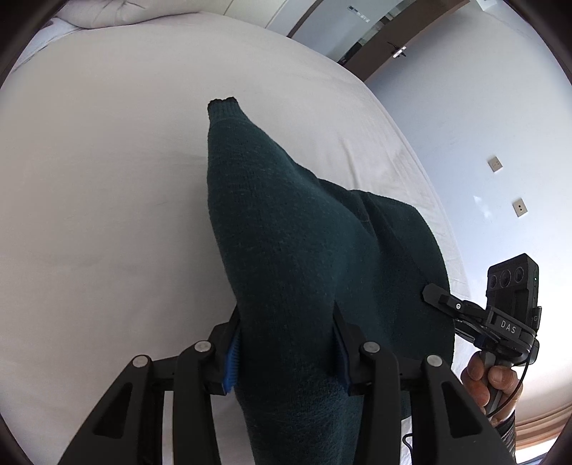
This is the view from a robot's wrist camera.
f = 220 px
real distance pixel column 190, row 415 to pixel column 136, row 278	14.1 centimetres.
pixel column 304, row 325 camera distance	8.8 centimetres.
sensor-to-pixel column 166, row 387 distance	5.7 centimetres.
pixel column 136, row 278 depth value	14.4 centimetres.
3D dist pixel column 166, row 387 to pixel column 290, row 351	5.2 centimetres.
